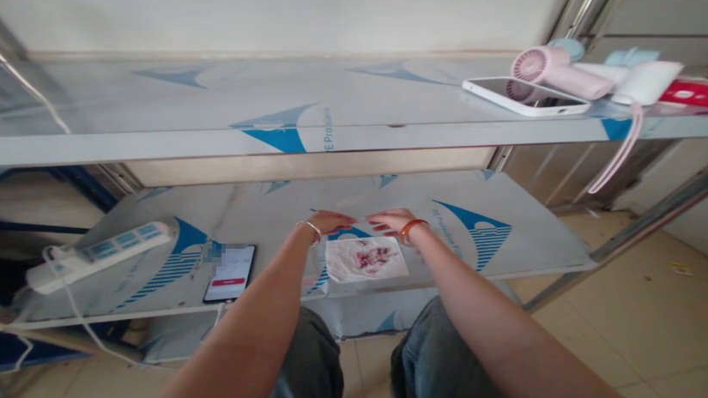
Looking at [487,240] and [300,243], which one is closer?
[300,243]

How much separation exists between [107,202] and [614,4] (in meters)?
1.535

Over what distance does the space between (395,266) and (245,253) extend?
0.339 metres

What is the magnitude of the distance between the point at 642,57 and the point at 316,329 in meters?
0.591

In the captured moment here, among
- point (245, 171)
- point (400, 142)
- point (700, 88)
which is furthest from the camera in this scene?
point (245, 171)

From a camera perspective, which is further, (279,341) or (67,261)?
(67,261)

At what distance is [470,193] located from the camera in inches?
31.81

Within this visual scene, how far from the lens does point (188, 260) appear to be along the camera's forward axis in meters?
0.630

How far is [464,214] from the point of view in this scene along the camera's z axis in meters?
0.727

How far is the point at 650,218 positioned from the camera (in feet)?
1.572

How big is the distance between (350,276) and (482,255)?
30.3 centimetres

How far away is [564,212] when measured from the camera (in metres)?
1.360

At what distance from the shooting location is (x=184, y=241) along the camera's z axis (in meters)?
0.681

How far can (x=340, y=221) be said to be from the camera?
0.492 meters

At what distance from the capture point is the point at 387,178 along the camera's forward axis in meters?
0.897

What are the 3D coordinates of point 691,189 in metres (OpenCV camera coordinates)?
(0.532, -0.020, 0.404)

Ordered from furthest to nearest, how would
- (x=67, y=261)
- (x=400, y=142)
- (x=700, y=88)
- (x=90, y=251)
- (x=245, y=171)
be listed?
(x=245, y=171), (x=90, y=251), (x=67, y=261), (x=700, y=88), (x=400, y=142)

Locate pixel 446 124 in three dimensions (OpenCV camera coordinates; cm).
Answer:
(8.9, -9.5, 25.4)

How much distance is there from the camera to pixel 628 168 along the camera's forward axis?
1252mm

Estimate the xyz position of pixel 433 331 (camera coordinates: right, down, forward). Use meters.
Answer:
(0.095, 0.206, 0.325)

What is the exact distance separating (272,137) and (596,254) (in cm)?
73.9

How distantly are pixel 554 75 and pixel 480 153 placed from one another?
2.192 ft

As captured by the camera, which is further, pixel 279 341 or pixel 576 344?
pixel 576 344
